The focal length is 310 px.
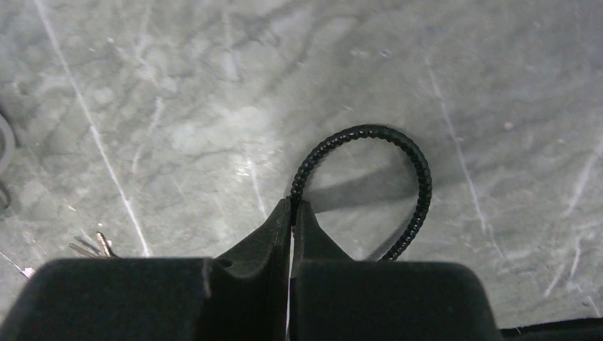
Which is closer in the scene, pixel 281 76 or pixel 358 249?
pixel 281 76

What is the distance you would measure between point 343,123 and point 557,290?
0.478ft

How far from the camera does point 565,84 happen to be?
11.0 centimetres

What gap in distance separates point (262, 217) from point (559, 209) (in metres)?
0.137

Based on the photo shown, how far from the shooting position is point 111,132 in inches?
5.68

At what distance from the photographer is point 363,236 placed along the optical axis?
15.7 cm

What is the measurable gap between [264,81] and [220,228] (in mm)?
85

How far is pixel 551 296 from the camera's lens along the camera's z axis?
16.2 cm

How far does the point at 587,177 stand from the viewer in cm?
12.6

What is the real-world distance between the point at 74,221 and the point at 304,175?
14.4 cm

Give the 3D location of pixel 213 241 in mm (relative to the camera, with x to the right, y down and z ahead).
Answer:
(-52, 41, 173)

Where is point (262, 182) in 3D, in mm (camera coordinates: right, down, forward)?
(-21, 6, 148)

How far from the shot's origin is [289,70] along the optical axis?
4.71 inches

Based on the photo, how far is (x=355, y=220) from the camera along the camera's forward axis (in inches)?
6.01

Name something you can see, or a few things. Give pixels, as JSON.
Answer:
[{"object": "thin black cord", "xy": [417, 158]}]

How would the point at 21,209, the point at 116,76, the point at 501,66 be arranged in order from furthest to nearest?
the point at 21,209, the point at 116,76, the point at 501,66

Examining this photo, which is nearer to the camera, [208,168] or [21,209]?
[208,168]

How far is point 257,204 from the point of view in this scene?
0.155 m
